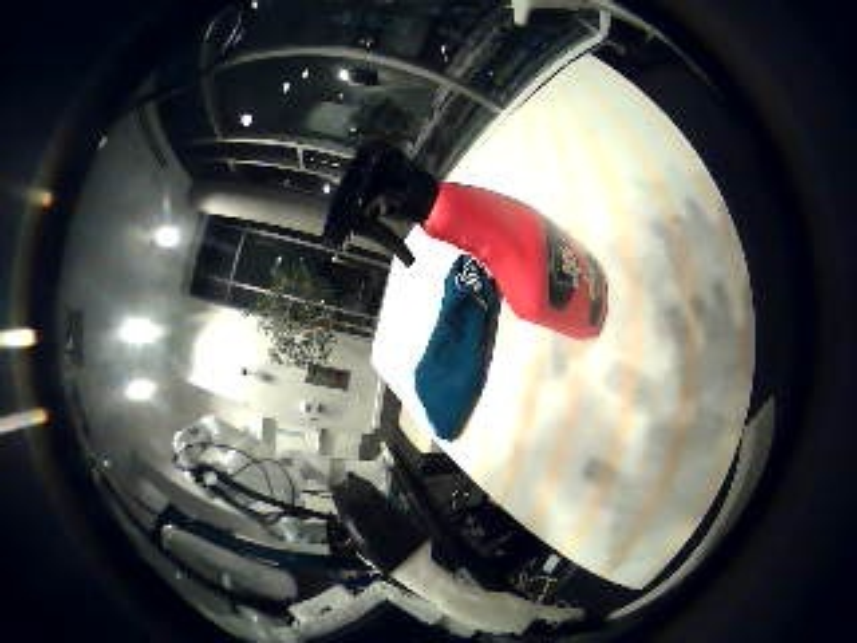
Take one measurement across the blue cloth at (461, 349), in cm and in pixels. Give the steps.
Real size: about 10.9 cm
Edge pixels: (430, 339), (489, 359)
Size in the image = sqrt((489 - 430)^2 + (359 - 339)^2) = 62 px
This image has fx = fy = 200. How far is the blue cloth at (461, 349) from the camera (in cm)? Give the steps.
Depth = focal length * real size / size in the image = 200 * 10.9 / 62 = 35.2 cm
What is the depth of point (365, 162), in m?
0.099
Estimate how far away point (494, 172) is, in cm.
49.8
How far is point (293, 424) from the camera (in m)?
2.634
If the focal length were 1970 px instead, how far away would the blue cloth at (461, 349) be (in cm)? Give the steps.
Depth = focal length * real size / size in the image = 1970 * 10.9 / 62 = 346.3 cm
